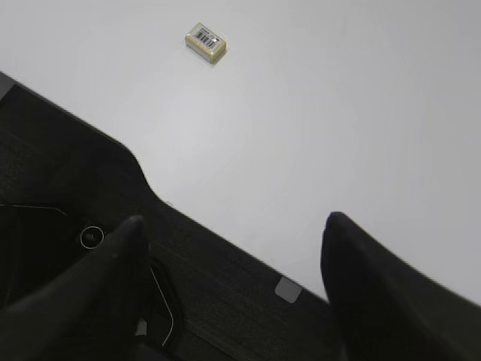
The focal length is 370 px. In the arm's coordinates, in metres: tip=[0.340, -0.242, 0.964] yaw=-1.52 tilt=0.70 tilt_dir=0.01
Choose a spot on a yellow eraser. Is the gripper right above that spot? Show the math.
Yellow eraser: pixel (201, 39)
Going straight down, the gripper lands at: (219, 268)
Offset right in the picture ≈ -0.023 m
Offset up in the picture ≈ 0.188 m
Picture right, in the arm's axes = (cos(yaw), sin(yaw)) = (cos(-1.52), sin(-1.52)) = (0.051, -0.999)
Picture up, in the arm's axes = (-sin(yaw), cos(yaw)) = (0.999, 0.051)
Move = offset right · picture right + offset up · picture up = -0.023 · (0.051, -0.999) + 0.188 · (0.999, 0.051) = (0.187, 0.033) m
Goal = tip + move = (0.340, -0.242) + (0.187, 0.033) = (0.527, -0.209) m
Length of the move = √(0.187² + 0.033²) = 0.190 m
Lined up (within 0.02 m)? 0.190 ≥ 0.02, so no
